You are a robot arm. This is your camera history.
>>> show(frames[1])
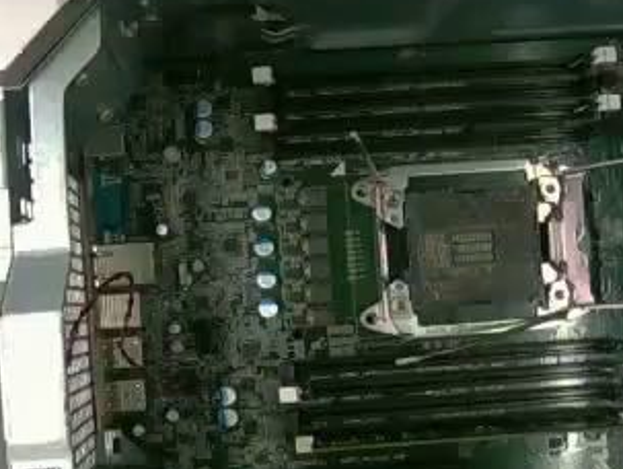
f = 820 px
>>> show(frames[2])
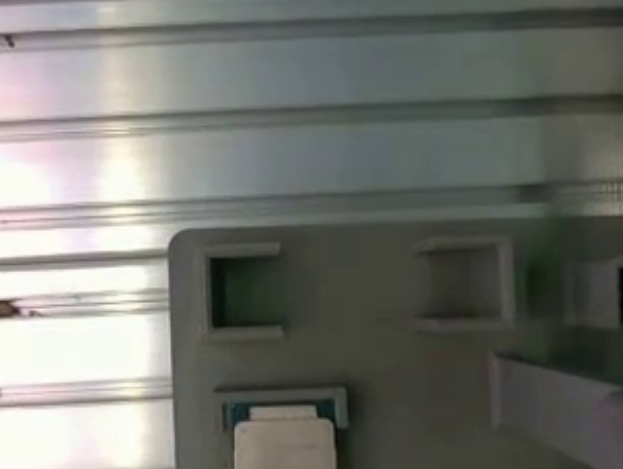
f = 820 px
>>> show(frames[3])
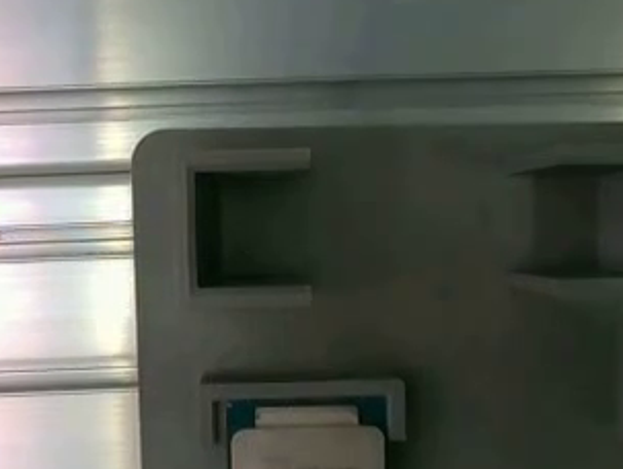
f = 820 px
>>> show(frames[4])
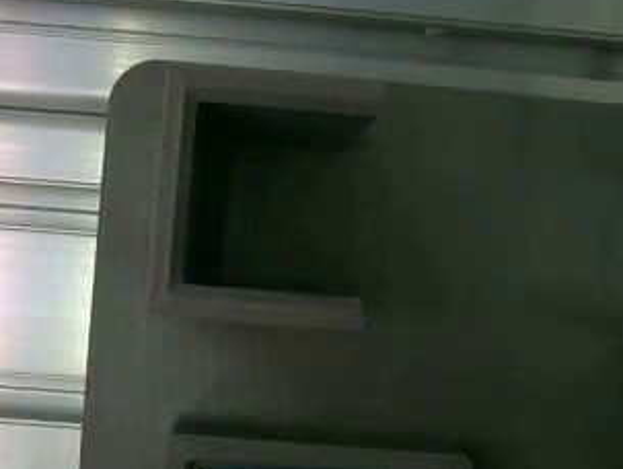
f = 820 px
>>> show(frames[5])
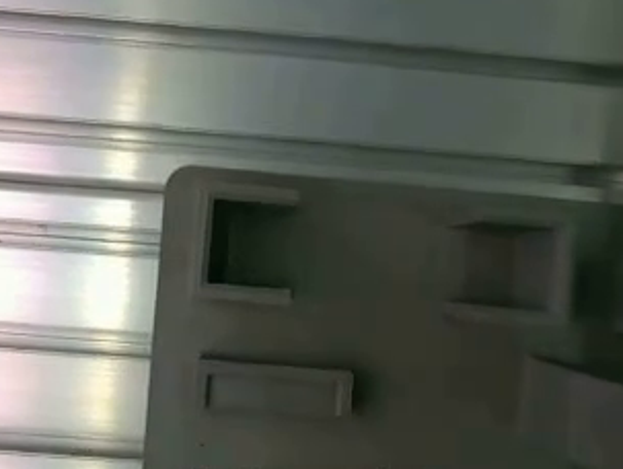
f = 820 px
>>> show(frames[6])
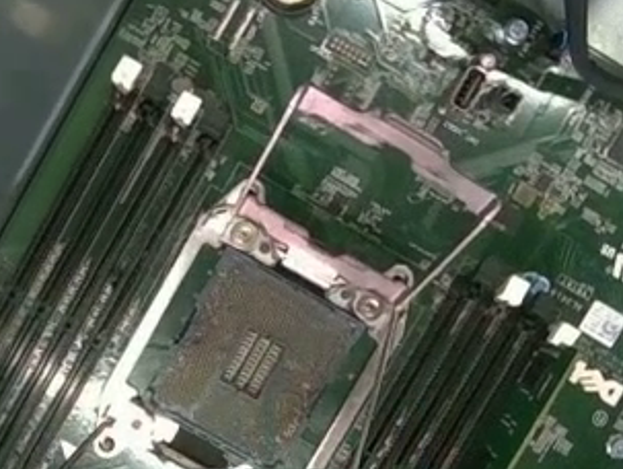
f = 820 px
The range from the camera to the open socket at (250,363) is 10 inches.
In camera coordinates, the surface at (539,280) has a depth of 11 inches.
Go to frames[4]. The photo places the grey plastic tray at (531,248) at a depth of 7 inches.
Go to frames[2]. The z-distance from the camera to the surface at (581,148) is 15 inches.
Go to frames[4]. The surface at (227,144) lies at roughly 6 inches from the camera.
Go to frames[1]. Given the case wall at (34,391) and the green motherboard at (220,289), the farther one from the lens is the green motherboard.
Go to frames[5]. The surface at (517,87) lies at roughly 13 inches from the camera.
